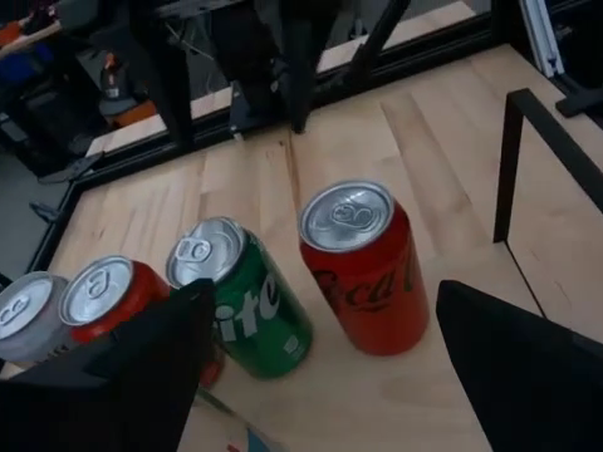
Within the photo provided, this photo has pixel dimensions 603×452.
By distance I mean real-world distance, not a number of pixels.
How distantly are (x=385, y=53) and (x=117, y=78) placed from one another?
6.131 feet

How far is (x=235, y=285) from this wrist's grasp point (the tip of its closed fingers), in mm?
131

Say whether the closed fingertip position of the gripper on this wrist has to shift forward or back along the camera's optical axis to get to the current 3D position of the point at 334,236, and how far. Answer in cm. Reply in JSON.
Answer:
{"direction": "forward", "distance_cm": 11.0}

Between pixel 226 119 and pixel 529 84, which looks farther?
pixel 226 119

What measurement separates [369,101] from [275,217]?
0.788 feet

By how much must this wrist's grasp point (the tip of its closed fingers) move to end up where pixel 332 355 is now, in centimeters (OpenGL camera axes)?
(1.5, -7.9, -19.9)

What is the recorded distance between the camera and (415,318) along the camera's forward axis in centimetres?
26.8

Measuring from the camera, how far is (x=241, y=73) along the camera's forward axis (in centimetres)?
59.3

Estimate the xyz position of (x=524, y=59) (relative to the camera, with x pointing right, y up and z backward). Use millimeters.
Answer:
(295, 220, -542)

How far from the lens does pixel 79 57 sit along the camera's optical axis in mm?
3005

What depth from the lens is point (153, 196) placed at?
62.0 centimetres

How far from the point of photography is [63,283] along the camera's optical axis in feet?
0.937

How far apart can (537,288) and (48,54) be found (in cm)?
331.4

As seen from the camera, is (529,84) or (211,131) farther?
(211,131)

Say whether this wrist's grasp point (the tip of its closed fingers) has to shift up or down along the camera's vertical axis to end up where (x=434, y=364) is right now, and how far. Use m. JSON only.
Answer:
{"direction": "down", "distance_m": 0.075}

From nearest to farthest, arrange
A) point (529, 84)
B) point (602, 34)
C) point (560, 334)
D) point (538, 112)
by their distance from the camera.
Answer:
1. point (560, 334)
2. point (538, 112)
3. point (529, 84)
4. point (602, 34)

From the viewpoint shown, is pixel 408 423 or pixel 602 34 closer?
pixel 408 423

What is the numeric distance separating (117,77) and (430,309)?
87.29 inches

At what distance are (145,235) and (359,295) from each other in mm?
414

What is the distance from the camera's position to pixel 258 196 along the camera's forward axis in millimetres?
534

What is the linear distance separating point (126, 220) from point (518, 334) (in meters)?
0.608

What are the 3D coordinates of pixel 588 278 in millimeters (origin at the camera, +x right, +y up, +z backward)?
(229, -42, -327)

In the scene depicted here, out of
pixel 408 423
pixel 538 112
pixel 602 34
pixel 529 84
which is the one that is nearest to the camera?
pixel 538 112

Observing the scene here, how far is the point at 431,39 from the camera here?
2.051 ft

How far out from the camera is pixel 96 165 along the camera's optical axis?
2.361 ft

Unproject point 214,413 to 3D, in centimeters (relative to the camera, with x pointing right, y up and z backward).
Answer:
(-4.3, -9.2, -19.6)

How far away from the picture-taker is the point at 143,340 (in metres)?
0.068
